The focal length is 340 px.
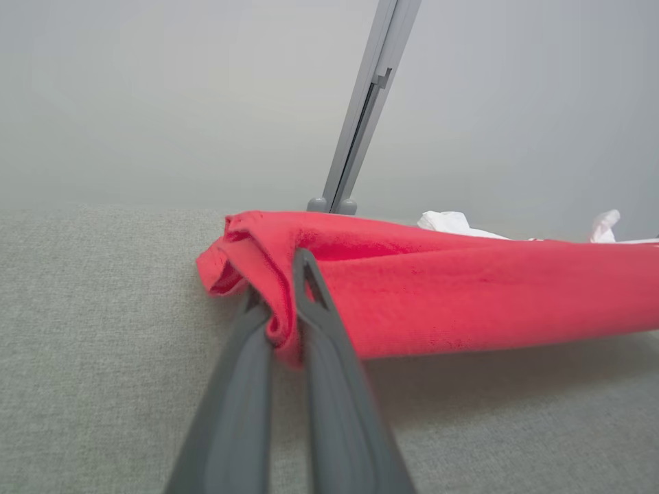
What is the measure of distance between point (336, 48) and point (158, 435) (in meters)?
0.568

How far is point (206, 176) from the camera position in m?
0.602

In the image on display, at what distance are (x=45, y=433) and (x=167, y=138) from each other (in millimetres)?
503

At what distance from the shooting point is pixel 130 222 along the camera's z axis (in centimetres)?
29.1

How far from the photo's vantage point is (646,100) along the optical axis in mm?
754

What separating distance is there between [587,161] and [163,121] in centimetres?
92.4

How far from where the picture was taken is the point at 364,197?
2.425ft

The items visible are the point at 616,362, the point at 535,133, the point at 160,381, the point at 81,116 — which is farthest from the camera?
the point at 535,133

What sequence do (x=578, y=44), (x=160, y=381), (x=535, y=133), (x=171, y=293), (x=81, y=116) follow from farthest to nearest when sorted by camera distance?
1. (x=535, y=133)
2. (x=578, y=44)
3. (x=81, y=116)
4. (x=171, y=293)
5. (x=160, y=381)

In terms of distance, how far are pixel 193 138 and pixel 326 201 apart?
11.28 inches

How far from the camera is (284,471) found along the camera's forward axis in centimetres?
15.7

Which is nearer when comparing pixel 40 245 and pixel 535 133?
pixel 40 245

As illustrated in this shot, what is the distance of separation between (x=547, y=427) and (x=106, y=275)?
30.9 centimetres

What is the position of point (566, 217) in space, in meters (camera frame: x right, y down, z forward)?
(0.613, -0.076, 0.922)

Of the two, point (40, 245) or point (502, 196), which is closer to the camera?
point (40, 245)

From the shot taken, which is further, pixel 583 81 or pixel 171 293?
pixel 583 81

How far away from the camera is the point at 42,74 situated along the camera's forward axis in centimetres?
43.4

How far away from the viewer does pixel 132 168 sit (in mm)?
554

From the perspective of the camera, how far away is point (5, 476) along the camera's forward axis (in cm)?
12.4

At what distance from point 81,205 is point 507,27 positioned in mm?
708

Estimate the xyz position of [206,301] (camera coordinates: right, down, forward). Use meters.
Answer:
(-0.086, 0.039, 0.230)

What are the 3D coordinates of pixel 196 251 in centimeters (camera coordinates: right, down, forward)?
(-11.2, 0.4, 27.5)

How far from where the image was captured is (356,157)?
673mm
